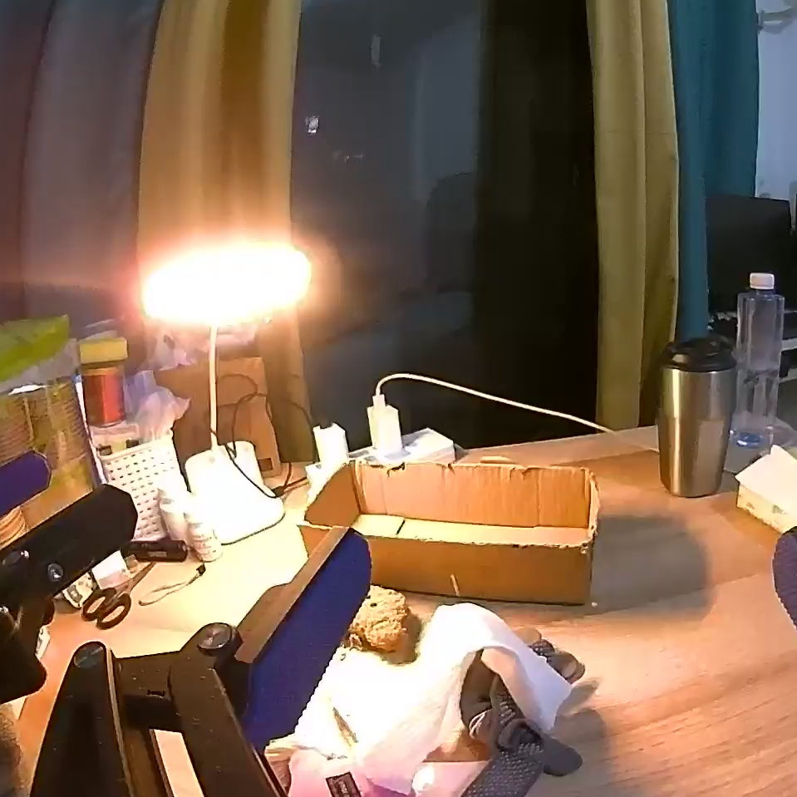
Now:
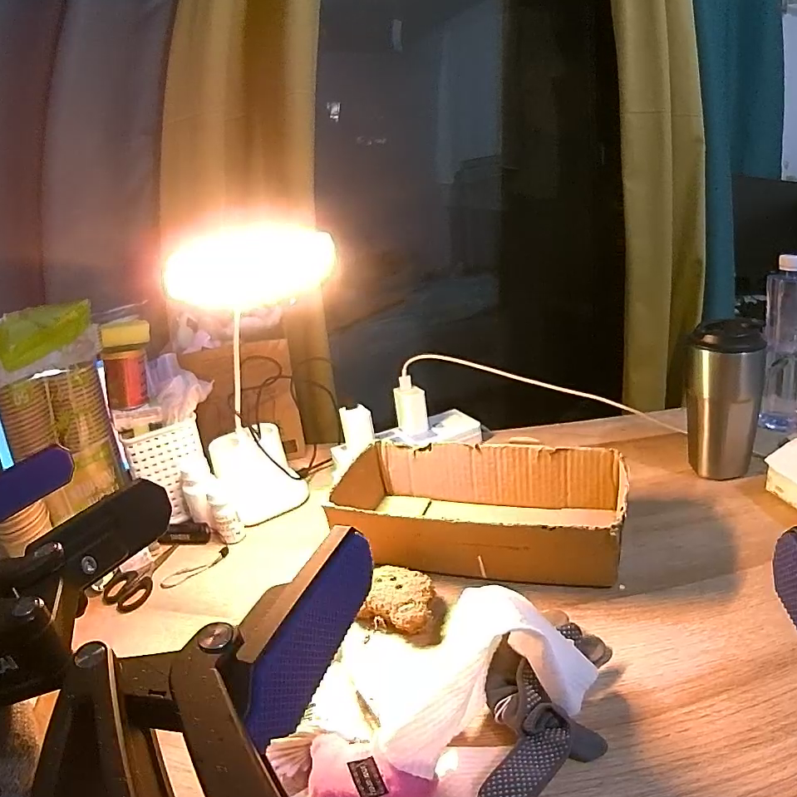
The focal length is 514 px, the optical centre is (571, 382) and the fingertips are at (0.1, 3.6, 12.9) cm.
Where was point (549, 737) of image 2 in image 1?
[523, 752]
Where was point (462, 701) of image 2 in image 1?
[438, 716]
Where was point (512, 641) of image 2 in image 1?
[485, 658]
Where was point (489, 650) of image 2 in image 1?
[462, 667]
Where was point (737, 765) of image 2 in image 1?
[710, 777]
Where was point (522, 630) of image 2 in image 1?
[495, 647]
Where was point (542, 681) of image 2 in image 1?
[515, 697]
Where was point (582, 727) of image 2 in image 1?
[557, 742]
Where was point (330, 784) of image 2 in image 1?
out of view
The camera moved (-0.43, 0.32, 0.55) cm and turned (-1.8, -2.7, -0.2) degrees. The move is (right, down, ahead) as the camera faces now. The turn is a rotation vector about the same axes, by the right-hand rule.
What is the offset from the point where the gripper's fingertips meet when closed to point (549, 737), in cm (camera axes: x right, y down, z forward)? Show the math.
Match in image 1: (523, 752)
Lens distortion: too large to triangulate
Depth by eye ≈ 24.3 cm
Right of the camera ≈ -1.2 cm
Down from the camera ≈ 20.4 cm
Offset = (right, down, depth) − fingertips = (-1.2, 20.4, 24.3) − (0.1, 3.6, 12.9) = (-1.3, 16.8, 11.4) cm
Is that point where the fingertips would close? no
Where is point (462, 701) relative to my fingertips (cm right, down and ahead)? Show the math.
Match in image 1: (438, 716)
Lens distortion: too large to triangulate
Depth by eye ≈ 23.2 cm
Right of the camera ≈ -5.8 cm
Down from the camera ≈ 17.1 cm
Offset = (right, down, depth) − fingertips = (-5.8, 17.1, 23.2) − (0.1, 3.6, 12.9) = (-5.9, 13.5, 10.3) cm
Is that point where the fingertips would close? no
